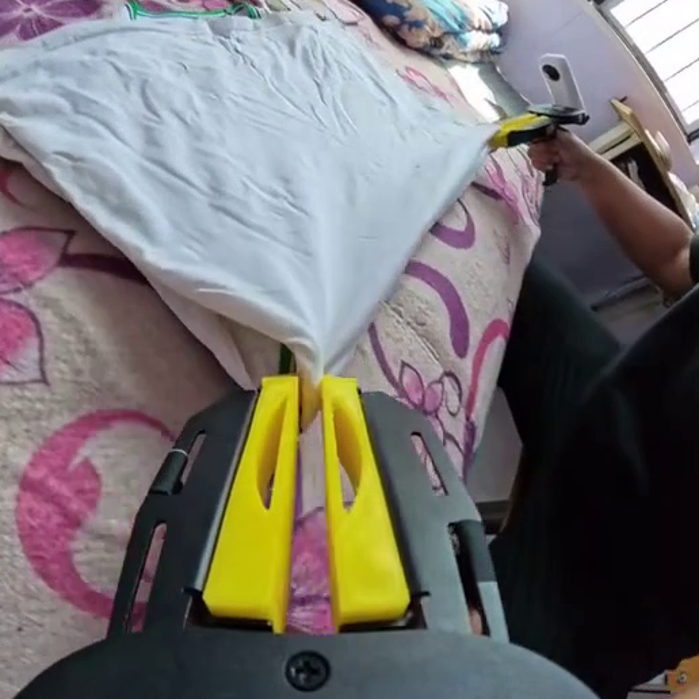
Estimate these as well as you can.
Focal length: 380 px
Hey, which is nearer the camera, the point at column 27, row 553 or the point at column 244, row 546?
The point at column 244, row 546
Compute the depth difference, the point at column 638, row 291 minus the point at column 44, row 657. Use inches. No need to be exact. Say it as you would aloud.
Forty-four inches
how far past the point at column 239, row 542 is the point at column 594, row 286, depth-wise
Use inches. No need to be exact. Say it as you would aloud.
Fifty-four inches
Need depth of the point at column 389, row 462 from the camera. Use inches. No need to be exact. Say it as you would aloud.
Three inches
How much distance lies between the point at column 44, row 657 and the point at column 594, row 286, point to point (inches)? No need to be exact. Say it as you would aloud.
Seventy-two inches
